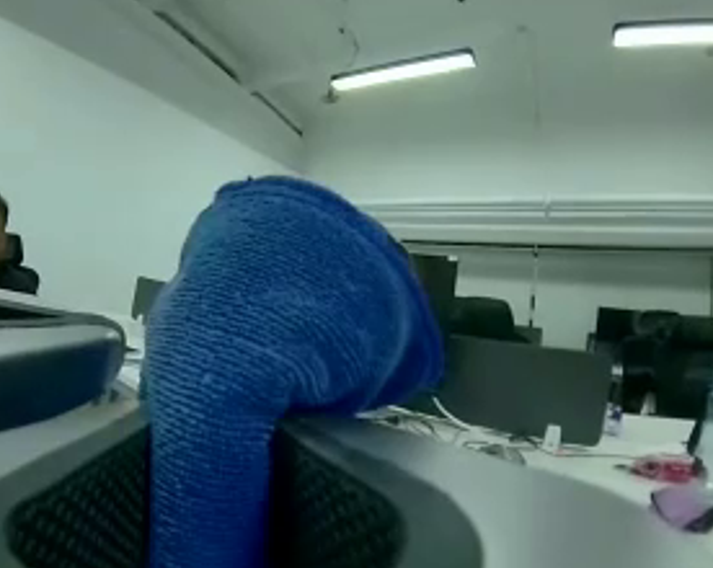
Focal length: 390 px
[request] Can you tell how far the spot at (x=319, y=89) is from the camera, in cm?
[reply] 406.7 cm or so.
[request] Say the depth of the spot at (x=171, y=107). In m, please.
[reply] Roughly 2.820 m from the viewpoint.
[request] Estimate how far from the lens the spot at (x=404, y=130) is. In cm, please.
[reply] It's 418.7 cm away.
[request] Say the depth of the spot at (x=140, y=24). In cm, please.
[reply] The spot at (x=140, y=24) sits about 243.6 cm away.
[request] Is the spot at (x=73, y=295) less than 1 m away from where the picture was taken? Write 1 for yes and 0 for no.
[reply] 0
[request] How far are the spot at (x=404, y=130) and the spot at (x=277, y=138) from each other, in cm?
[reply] Approximately 145.4 cm.
